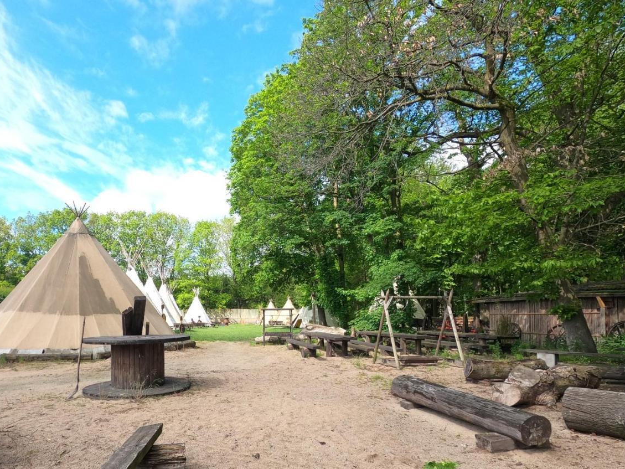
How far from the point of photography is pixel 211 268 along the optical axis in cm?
4611

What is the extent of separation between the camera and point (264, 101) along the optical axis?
882 inches

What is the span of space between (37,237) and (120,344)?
154 feet

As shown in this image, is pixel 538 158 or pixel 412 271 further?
pixel 412 271

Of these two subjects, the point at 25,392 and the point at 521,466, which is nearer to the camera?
the point at 521,466

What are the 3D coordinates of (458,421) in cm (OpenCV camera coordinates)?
(200, 256, 589)

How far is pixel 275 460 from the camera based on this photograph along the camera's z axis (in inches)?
169

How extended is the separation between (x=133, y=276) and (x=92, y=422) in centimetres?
2021

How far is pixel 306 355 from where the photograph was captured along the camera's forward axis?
13210 mm

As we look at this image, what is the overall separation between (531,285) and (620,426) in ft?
15.5

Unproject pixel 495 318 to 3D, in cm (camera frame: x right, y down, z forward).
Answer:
(793, 366, 1866)

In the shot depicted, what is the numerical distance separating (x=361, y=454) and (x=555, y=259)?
614 centimetres

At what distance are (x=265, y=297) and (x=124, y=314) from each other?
40.4m

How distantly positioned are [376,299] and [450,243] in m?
5.62

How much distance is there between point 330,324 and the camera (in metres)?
22.1

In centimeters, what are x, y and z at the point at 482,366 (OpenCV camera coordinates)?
(329, 255, 831)

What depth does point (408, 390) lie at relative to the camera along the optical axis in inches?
263

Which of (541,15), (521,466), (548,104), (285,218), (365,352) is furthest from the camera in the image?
(285,218)

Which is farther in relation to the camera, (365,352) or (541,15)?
(365,352)

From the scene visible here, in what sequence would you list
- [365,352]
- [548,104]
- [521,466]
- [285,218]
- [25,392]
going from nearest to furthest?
[521,466], [25,392], [548,104], [365,352], [285,218]

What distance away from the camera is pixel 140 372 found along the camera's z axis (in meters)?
7.33

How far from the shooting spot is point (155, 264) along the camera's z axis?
4441 cm

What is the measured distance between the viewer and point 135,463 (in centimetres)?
337
